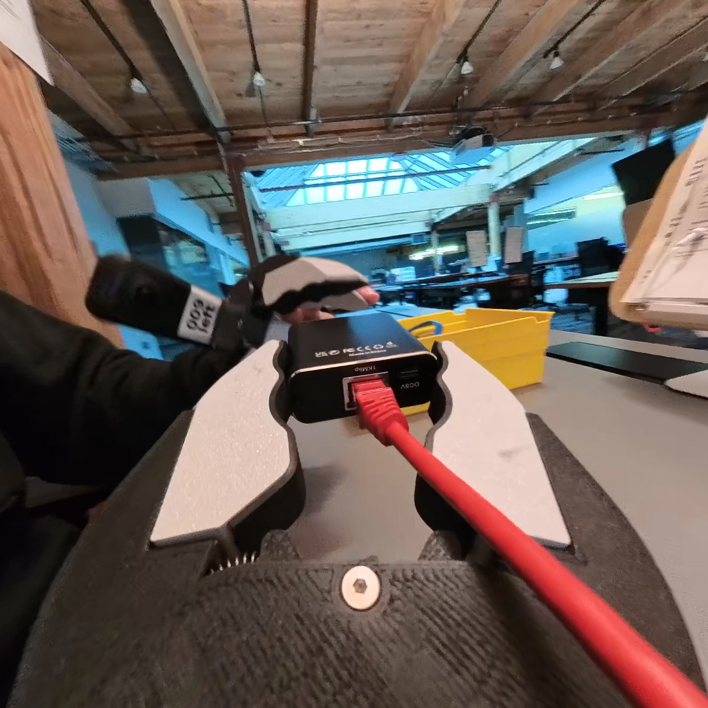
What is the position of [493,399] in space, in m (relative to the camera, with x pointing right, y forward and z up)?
(0.041, 0.093, -0.014)

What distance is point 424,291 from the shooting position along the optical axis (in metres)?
4.60

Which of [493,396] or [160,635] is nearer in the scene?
[160,635]

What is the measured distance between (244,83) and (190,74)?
33.19 inches

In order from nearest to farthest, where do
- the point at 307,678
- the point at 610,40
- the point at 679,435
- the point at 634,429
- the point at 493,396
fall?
1. the point at 307,678
2. the point at 493,396
3. the point at 679,435
4. the point at 634,429
5. the point at 610,40

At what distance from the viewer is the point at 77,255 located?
0.77 m

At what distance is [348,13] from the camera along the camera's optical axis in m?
3.22

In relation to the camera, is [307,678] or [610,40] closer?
[307,678]

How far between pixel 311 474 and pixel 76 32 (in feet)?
15.13

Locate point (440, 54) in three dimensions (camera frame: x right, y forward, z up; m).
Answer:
(1.067, 3.996, 3.596)

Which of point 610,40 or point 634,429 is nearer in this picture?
point 634,429

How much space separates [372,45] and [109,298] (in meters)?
4.87

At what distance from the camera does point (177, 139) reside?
4.61 m

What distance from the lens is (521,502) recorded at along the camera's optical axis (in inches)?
2.54

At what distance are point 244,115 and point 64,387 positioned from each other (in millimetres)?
5526

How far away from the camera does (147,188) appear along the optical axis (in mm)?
4825

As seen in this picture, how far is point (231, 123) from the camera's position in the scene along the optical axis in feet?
15.54

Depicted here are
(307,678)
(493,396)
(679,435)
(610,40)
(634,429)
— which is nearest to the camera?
(307,678)

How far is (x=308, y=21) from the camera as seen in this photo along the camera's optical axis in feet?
10.46

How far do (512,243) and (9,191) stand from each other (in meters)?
3.28

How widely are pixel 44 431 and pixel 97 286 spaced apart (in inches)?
10.00

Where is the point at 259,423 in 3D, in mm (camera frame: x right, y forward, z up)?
(-25, 86, -19)

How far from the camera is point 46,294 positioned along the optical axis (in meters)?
0.68
